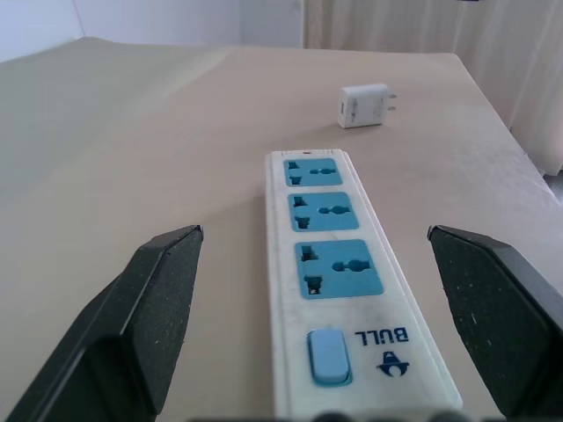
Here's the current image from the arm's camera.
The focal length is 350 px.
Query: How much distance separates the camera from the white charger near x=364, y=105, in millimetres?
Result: 334 mm
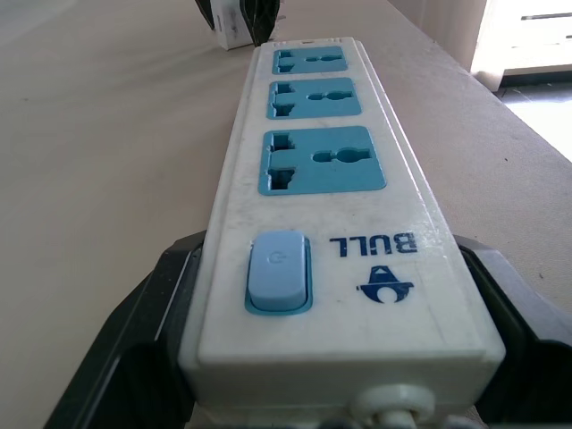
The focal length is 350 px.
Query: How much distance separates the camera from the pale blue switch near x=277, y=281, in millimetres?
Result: 63 mm
